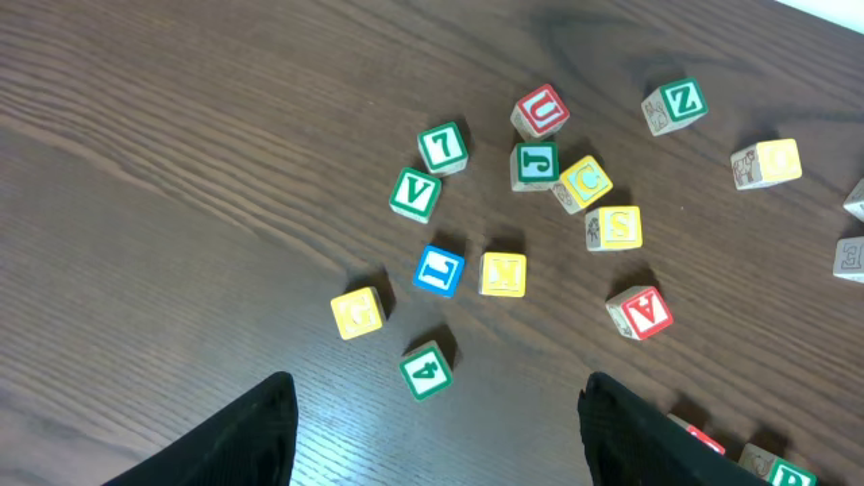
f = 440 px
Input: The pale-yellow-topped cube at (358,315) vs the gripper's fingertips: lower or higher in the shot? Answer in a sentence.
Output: The pale-yellow-topped cube at (358,315) is higher in the shot.
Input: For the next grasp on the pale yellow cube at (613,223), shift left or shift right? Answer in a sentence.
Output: Horizontally, the pale yellow cube at (613,223) is offset from the gripper to the right.
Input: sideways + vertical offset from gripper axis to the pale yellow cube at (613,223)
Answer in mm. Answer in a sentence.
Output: Move the gripper 129 mm to the right and 54 mm down.
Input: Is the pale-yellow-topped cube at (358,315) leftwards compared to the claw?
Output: Yep
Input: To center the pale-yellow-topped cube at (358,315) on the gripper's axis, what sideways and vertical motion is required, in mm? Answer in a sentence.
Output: Move the gripper 54 mm to the left and 110 mm down.
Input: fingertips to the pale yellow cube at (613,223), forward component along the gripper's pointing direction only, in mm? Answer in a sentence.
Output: Along the gripper's pointing direction, the pale yellow cube at (613,223) lies ahead of the fingertips by 220 mm.
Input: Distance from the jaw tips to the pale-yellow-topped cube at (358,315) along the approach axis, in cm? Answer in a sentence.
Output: The fingertips would come level with the pale-yellow-topped cube at (358,315) after a forward move of 18.5 cm.
